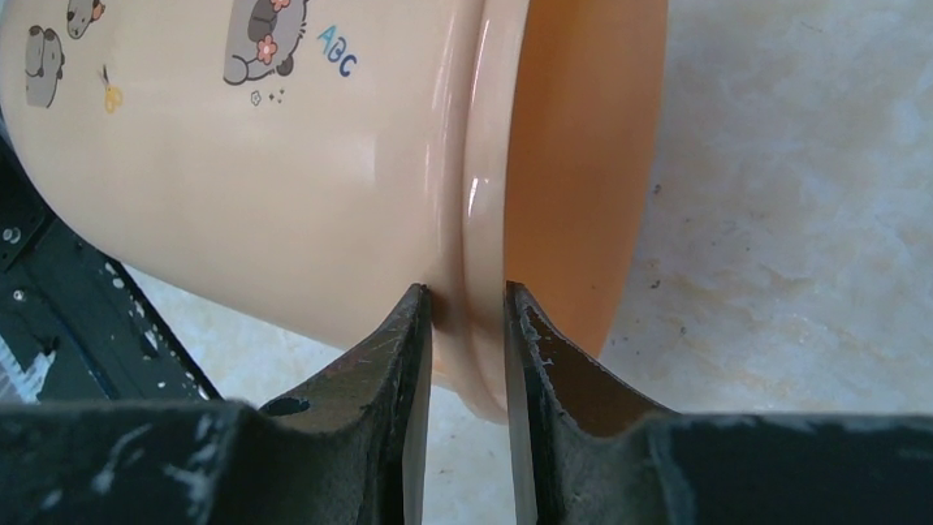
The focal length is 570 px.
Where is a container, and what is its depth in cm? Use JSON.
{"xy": [331, 89], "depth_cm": 14.7}
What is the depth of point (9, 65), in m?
0.22
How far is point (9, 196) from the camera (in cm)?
49.6
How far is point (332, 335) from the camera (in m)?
0.18
